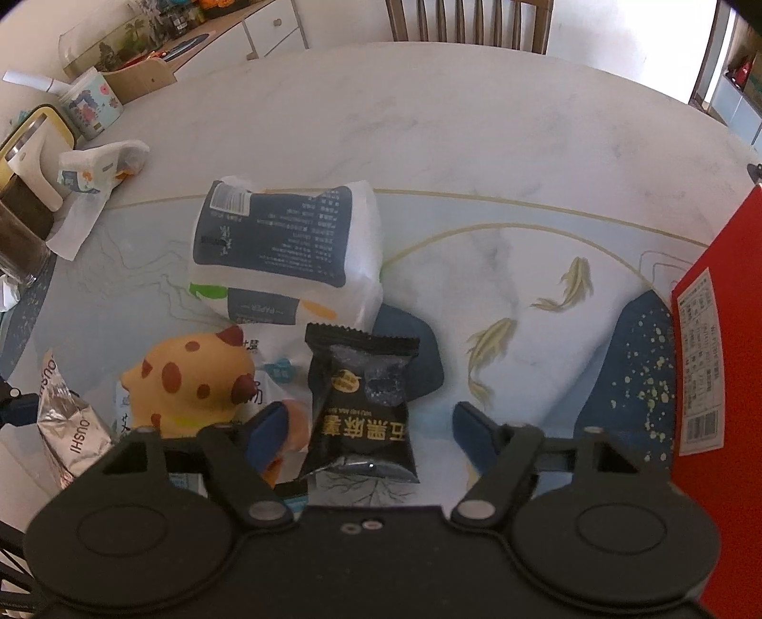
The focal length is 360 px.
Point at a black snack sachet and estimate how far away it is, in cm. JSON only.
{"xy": [365, 404], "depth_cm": 14.4}
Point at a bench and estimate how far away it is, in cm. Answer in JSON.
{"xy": [476, 143], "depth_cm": 24.8}
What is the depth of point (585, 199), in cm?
21.2
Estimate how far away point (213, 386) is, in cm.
12.5
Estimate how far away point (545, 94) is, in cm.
27.3
